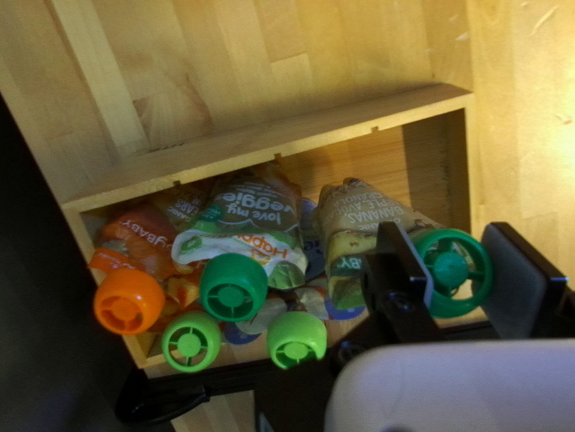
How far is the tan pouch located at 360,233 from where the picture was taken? 22 cm.
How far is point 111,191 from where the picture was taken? Somewhere near 24 cm.
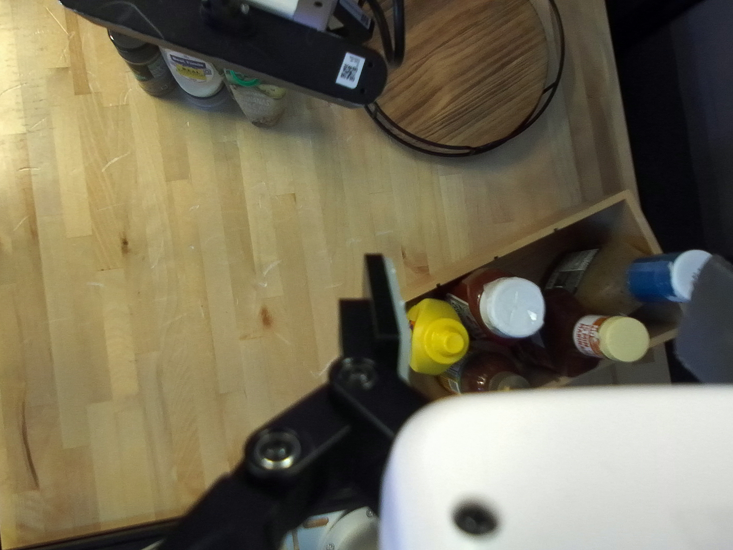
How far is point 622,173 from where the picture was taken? 67 cm.
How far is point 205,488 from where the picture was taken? Somewhere near 57 cm.
